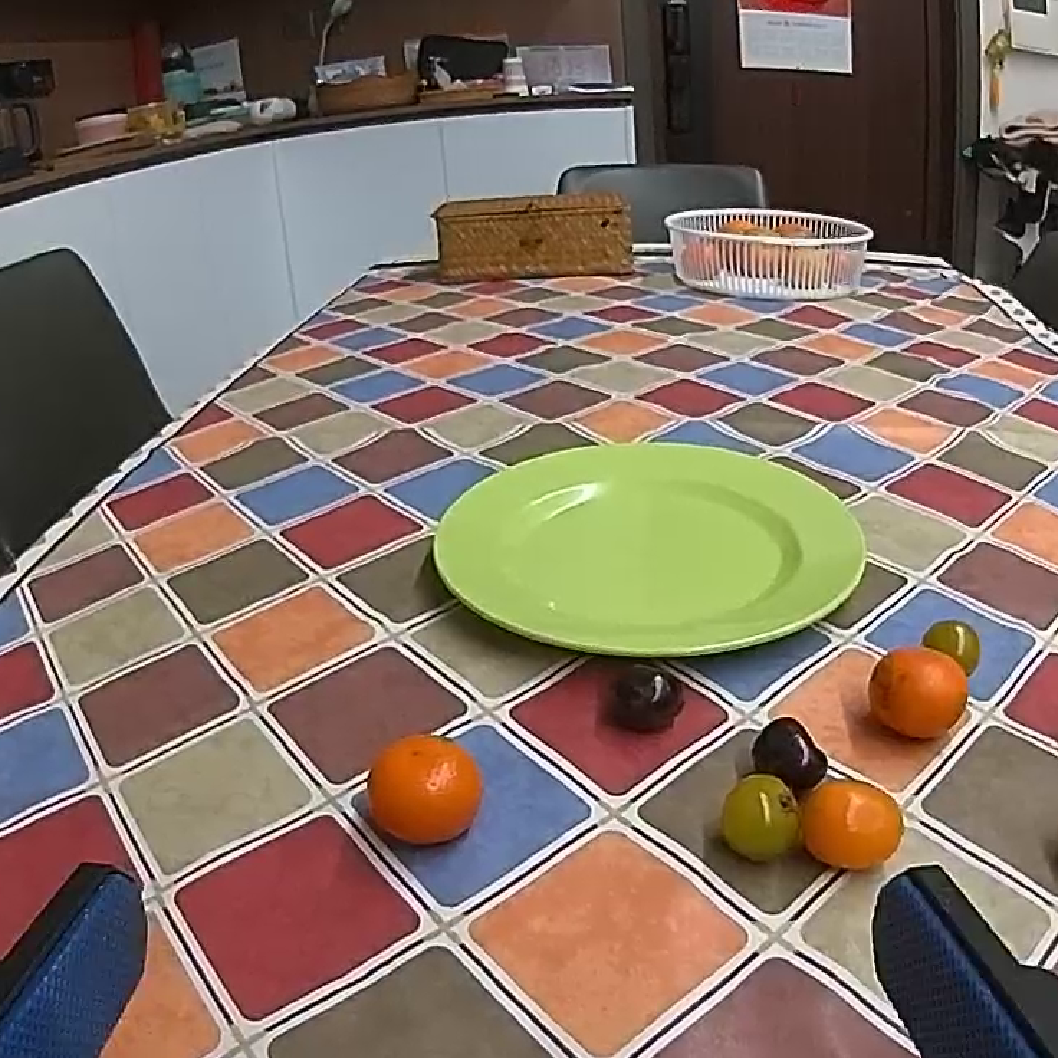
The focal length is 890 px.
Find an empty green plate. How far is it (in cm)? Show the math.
Location: (650, 546)
Edge pixels: (431, 549), (866, 549)
Size in pixels = 866 - 431 = 435 px
Actual size ≈ 22.0 cm
Distance = focal length × actual size / size in pixels = 890 × 22.0 / 435 = 45.0 cm
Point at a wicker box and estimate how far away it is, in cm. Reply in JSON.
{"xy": [531, 237], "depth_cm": 106.1}
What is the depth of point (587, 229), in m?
1.05
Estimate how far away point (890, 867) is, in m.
0.28
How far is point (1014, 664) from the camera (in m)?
0.36
